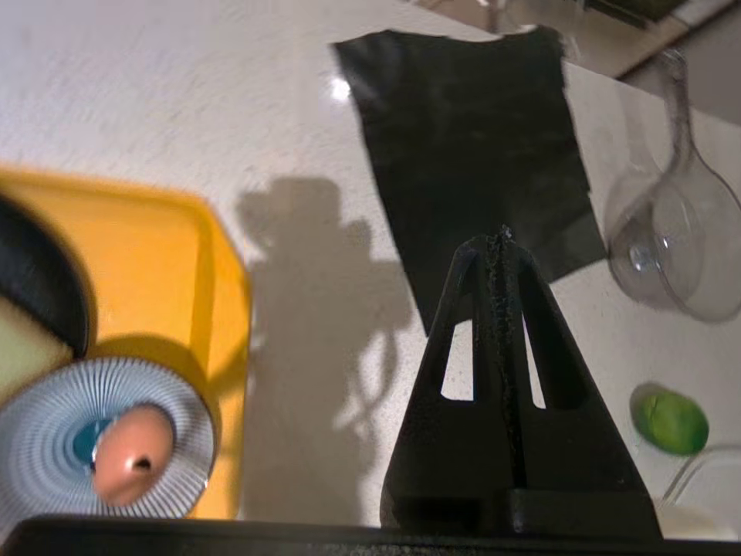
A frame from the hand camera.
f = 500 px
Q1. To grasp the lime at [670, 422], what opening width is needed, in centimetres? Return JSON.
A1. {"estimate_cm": 8.5}

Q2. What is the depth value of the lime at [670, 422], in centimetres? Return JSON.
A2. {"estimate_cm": 50.2}

